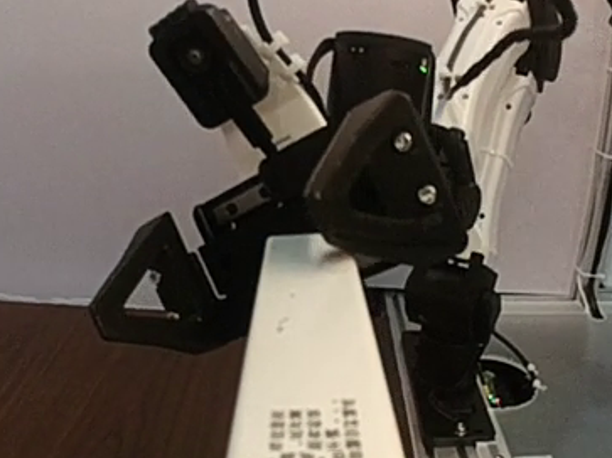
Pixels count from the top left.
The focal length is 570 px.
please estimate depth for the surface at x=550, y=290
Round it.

approx. 77 cm

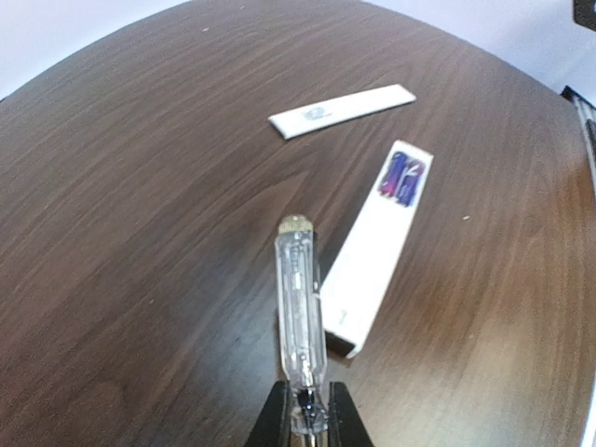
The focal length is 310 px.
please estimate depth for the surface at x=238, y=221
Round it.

approx. 19 cm

